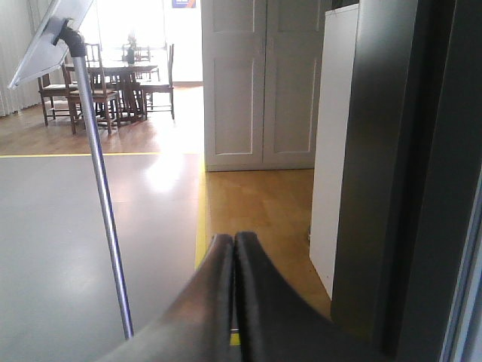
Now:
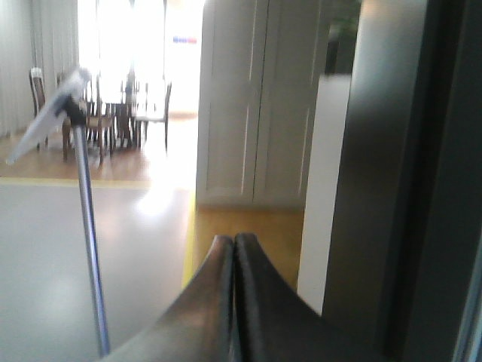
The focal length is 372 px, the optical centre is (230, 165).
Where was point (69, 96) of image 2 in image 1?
[64, 21]
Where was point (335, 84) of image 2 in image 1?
[343, 18]
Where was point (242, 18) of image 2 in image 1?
out of view
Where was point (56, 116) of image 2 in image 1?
[53, 44]
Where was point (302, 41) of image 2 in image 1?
out of view
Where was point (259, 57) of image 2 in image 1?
[261, 8]
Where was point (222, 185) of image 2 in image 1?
[231, 145]
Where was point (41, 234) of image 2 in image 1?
[56, 201]
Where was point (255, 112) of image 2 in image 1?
[261, 68]
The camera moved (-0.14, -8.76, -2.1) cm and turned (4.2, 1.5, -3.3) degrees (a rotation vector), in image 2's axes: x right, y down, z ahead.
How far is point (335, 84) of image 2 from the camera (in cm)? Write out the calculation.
Match in image 1: (343, 18)
Lens distortion: small
With the camera's turn undone = (343, 18) rotated by (-4.2, -1.5, 3.3) degrees = (337, 56)
Parallax in y = 56 - 84 = -28 px
Pixels from centre = 56 - 165 = -109 px
Depth = (focal length * move down - pixels from centre * move ahead) / parallax = (372 * (-8.76) - (-109) * (-2.1)) / (-28) = (-3258.72 - 228.9) / (-28) = -3487.62 / (-28) = 124.6 cm
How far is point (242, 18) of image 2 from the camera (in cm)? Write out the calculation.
Match in image 1: out of view, so can't triangulate
Depth by eye ≈ 228.6 cm
